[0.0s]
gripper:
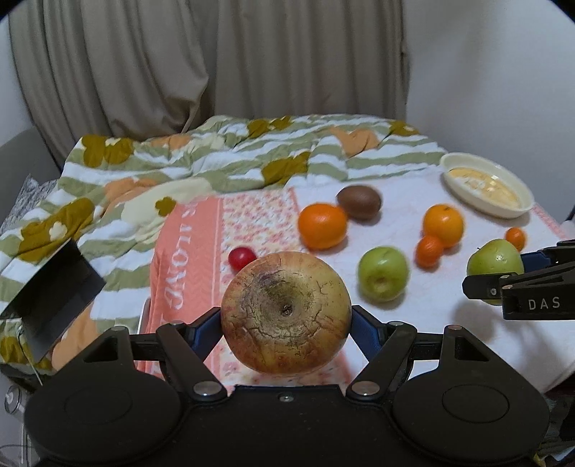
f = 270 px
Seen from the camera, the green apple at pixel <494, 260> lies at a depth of 16 cm.
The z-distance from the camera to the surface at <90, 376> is 5 cm.
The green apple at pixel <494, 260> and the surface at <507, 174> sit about 41 cm from each other.
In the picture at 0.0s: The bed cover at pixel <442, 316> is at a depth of 23 cm.
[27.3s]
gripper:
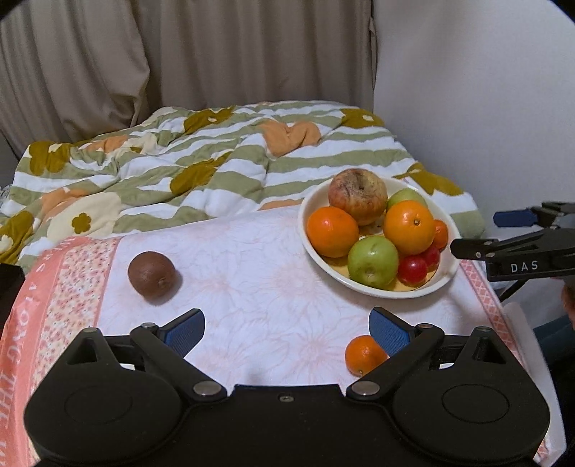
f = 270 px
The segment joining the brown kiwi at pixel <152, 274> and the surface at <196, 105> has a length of 128 cm.
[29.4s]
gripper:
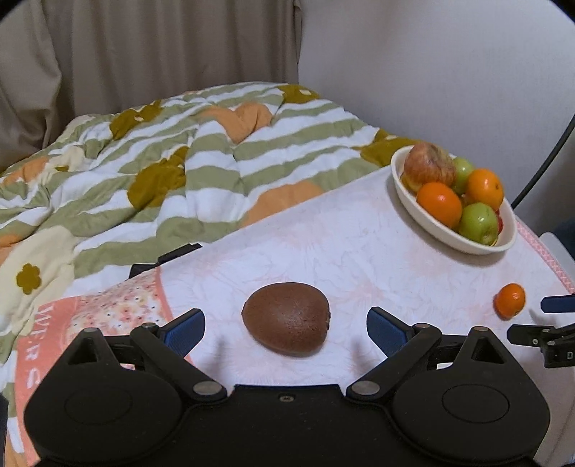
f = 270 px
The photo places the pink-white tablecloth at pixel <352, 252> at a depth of 26 cm.
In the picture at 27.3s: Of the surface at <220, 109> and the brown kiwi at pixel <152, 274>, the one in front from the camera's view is the brown kiwi at pixel <152, 274>.
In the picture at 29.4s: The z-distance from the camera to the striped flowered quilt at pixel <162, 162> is 62 cm.
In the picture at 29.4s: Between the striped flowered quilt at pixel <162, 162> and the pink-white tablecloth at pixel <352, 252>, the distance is 58 cm.
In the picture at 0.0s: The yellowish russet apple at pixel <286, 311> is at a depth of 13 cm.
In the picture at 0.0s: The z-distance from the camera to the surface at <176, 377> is 7 cm.
